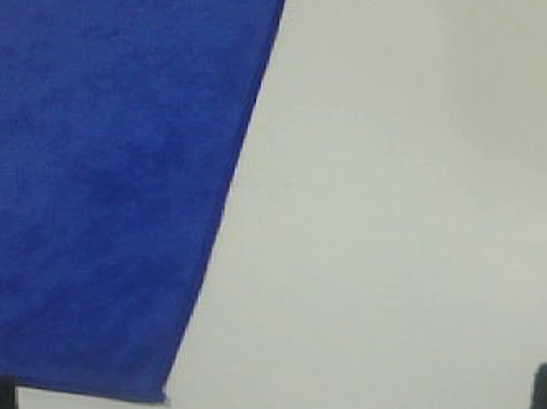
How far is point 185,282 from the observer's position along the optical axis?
1.380 ft

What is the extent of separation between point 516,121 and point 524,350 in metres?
0.15

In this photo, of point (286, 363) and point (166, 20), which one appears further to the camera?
point (166, 20)

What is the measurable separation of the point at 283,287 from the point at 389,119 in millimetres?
133

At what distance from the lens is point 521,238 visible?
0.43 m

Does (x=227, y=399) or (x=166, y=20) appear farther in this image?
(x=166, y=20)

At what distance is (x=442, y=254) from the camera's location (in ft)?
1.41

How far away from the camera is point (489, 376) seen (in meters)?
0.39

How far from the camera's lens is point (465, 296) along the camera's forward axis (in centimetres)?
41.4

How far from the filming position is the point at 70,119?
1.596ft

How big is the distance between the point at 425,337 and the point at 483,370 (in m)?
0.03

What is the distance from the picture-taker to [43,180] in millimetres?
461

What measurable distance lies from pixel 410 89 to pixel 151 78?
158 millimetres

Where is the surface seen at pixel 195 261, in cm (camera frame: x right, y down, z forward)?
(-4.0, 3.0, 42.9)

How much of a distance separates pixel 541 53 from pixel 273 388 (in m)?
0.28

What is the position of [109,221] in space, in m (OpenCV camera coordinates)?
(-0.088, 0.009, 0.444)

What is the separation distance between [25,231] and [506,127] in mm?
277

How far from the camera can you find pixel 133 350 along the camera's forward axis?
0.40m

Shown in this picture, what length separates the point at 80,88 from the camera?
0.50 m

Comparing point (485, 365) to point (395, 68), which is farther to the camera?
point (395, 68)

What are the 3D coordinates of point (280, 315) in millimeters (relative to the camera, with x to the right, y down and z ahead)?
(3, 56, 410)
